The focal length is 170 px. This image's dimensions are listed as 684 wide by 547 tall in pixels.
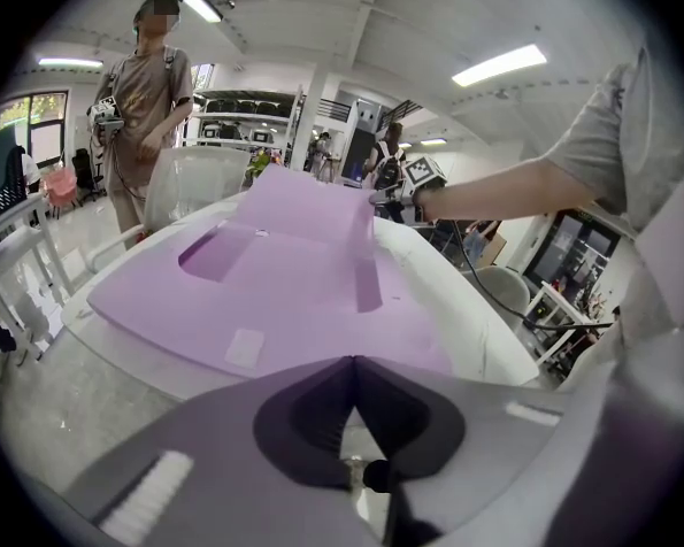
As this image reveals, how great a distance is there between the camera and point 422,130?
12.487 ft

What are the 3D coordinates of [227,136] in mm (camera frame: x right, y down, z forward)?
(-1938, -2289, 2124)

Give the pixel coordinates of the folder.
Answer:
(361, 240)

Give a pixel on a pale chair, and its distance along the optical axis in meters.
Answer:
(200, 178), 0.525 meters

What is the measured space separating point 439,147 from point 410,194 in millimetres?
5824

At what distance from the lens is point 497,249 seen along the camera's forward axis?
2.545m

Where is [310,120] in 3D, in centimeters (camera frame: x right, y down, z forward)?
(-57.2, -272.2, 244.0)

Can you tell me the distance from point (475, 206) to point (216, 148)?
845 mm

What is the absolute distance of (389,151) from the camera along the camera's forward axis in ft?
5.429

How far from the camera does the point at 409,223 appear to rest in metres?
0.395

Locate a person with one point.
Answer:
(150, 86)

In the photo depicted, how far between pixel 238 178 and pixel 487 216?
0.766 meters

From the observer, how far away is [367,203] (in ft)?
1.557

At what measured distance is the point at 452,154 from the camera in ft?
11.925

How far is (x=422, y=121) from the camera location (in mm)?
3183

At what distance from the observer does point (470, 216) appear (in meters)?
0.296
